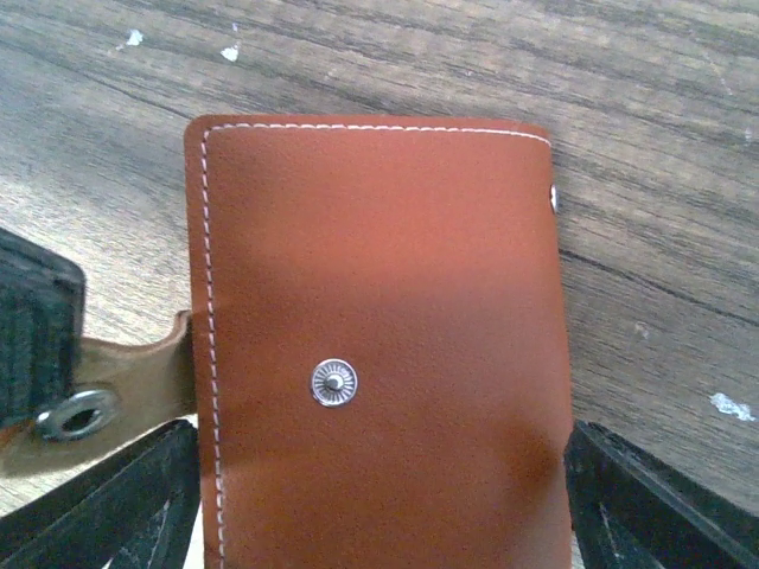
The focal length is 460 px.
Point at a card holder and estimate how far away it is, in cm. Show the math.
Location: (383, 390)
Edge pixels: (193, 342), (566, 342)
Size in the image = 566 - 193 = 373 px
Actual size ≈ 7.8 cm
Depth = focal length × actual size / size in the image = 460 × 7.8 / 373 = 9.6 cm
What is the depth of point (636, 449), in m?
0.08
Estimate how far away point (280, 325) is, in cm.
8.7
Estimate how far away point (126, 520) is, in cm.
6.7
